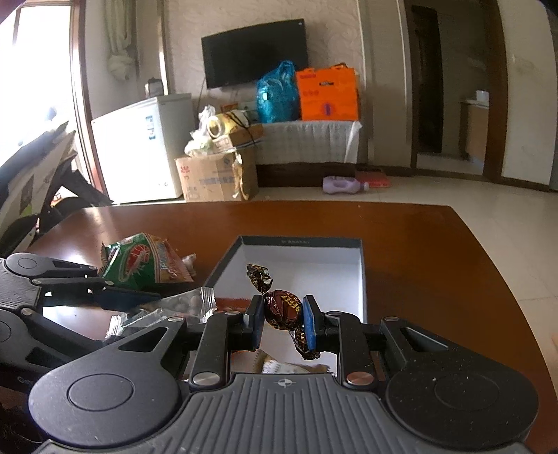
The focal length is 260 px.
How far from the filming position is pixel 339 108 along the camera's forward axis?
1.620 meters

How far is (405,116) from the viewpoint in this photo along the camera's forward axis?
73.68 inches

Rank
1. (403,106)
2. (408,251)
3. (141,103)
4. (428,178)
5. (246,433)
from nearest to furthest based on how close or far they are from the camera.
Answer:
(246,433)
(408,251)
(141,103)
(403,106)
(428,178)

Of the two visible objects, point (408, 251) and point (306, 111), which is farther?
point (306, 111)

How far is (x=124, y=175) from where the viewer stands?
1.988 m

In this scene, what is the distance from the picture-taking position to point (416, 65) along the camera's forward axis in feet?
5.425

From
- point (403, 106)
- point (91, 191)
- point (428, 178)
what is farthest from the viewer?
point (428, 178)

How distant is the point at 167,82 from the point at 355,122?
1.894 m

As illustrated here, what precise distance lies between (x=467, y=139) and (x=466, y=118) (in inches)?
11.61

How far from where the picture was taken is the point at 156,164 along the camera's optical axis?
187.0cm

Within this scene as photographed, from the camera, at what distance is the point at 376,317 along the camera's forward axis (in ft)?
0.876

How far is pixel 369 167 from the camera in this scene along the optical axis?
6.977ft

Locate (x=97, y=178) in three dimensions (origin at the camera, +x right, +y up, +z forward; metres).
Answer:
(-1.886, 0.590, 2.052)

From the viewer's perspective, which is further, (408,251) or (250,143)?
(250,143)

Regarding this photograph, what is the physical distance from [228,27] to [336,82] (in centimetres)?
124.7

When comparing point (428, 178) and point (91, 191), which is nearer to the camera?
point (91, 191)

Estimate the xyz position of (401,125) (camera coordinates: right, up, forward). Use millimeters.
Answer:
(986, 954, 1923)

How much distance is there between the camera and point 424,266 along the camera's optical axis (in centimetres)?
33.2

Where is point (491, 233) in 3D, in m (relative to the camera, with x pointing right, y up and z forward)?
(1.261, 0.024, 1.226)

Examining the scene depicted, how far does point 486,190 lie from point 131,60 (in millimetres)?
3725

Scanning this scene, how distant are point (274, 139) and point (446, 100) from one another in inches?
105.59

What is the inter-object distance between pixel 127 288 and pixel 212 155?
1.451 meters

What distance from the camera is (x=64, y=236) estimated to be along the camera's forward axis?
0.541m
